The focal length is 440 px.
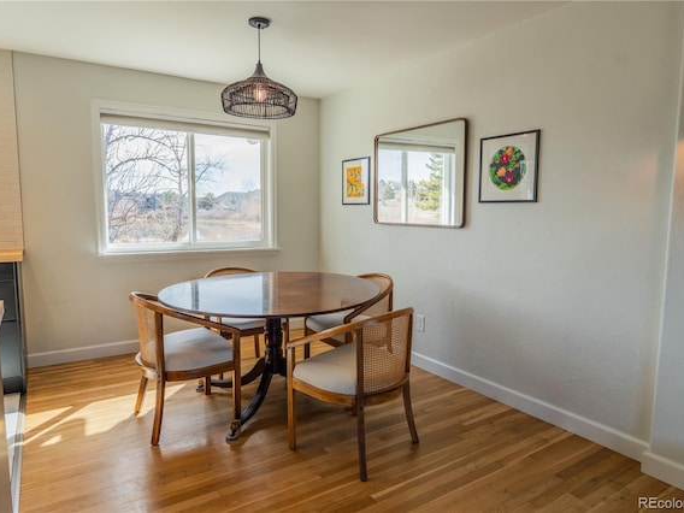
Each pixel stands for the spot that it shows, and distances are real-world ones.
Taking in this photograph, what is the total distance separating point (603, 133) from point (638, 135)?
0.16m

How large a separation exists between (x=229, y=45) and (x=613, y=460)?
10.8ft

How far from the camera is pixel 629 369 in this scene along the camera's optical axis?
2.24 metres

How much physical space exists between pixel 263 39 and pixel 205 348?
1.99m

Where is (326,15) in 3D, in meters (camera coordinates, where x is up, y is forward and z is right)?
(1.38, 2.50, -0.09)

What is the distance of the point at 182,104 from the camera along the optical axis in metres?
3.73

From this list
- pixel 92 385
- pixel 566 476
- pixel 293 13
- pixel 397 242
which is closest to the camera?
pixel 566 476

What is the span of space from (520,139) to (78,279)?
11.1 feet

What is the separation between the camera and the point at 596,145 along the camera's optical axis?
2305 mm

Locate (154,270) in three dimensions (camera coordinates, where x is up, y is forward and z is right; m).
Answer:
(-0.12, 3.72, -1.61)

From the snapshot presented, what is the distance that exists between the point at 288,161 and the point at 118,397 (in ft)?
8.44

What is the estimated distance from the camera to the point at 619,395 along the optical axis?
2.28 meters

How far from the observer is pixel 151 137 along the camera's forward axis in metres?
3.69

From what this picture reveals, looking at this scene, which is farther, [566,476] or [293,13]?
[293,13]

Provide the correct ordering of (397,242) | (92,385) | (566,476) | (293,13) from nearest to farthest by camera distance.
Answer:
1. (566,476)
2. (293,13)
3. (92,385)
4. (397,242)

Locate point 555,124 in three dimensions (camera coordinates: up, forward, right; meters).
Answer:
(0.73, 2.47, 1.19)

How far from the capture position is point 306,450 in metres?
2.24

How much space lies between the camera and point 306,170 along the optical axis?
445cm

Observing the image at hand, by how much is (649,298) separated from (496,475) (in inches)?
44.0

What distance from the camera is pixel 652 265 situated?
2.13 meters

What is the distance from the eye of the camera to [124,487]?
6.30ft

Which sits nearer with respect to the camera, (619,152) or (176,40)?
(619,152)

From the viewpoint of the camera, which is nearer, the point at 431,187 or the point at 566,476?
the point at 566,476
